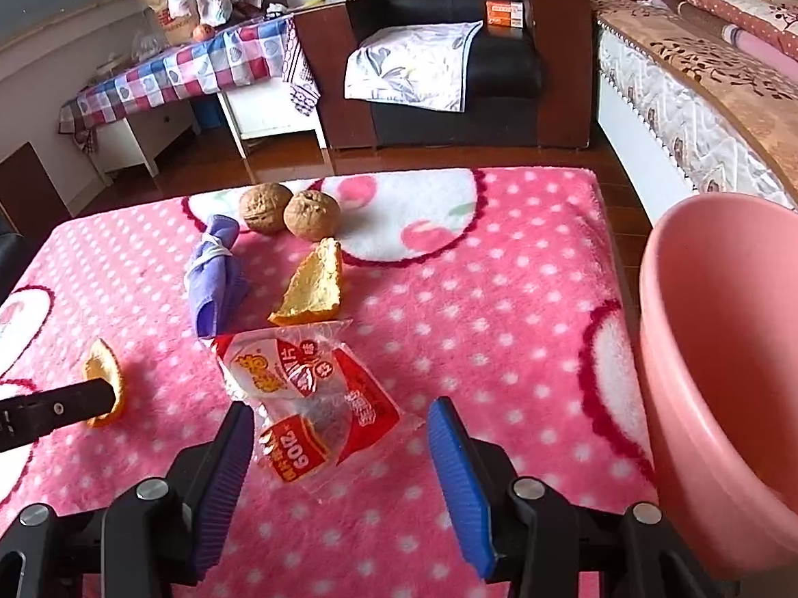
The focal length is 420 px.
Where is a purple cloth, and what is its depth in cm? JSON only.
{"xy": [215, 273], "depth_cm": 23.0}
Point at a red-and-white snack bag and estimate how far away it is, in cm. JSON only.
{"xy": [321, 406], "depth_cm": 16.5}
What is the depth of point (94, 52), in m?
1.637
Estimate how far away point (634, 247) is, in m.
0.835
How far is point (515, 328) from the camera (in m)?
0.192
